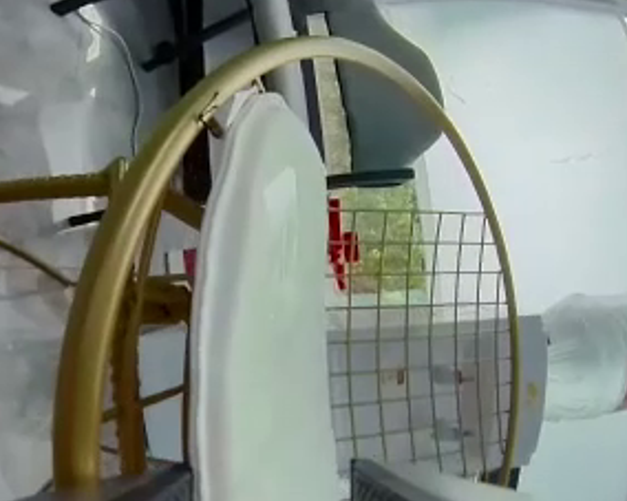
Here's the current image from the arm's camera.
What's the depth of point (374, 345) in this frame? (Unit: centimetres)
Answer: Looking through the camera, point (374, 345) is about 53.2 centimetres away.
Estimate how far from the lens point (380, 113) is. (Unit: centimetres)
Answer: Point (380, 113) sits 79.9 centimetres from the camera.
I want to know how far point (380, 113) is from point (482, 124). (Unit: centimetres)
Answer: The distance from point (380, 113) to point (482, 124) is 67.5 centimetres.
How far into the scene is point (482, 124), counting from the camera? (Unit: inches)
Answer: The distance from the camera to point (482, 124) is 48.6 inches.
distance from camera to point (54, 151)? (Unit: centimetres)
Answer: In camera coordinates, point (54, 151) has a depth of 51.2 centimetres.
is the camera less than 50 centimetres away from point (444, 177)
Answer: No.
